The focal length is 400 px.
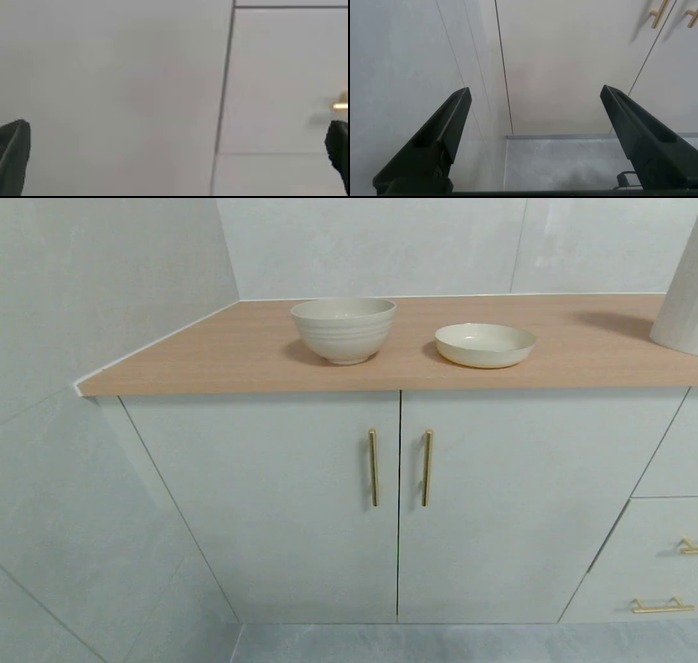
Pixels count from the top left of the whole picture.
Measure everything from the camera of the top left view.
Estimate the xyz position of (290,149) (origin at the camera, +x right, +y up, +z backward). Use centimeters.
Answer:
(18.9, -8.5, -66.0)

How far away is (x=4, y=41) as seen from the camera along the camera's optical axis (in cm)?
48.8

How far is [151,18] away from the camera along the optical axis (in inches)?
18.84

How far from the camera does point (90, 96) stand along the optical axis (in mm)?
558

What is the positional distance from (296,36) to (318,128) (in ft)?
0.620

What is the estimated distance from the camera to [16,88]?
536 millimetres

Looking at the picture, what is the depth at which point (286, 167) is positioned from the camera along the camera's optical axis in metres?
0.686

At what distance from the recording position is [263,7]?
47.3cm

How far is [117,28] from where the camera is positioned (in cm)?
48.6

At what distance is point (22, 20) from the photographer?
47.0 centimetres

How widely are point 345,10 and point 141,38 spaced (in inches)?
9.39

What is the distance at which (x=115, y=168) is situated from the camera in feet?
2.219

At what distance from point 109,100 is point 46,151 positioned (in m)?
0.153

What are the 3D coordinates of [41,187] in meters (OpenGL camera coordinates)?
(-0.239, -0.160, -0.696)

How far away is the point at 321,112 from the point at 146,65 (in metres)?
0.271

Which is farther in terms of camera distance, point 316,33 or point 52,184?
point 52,184

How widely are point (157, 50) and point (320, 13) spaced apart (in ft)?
0.642

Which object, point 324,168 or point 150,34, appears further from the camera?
point 324,168

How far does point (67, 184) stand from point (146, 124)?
0.209 meters

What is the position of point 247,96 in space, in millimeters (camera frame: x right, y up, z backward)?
(102, 0, -569)
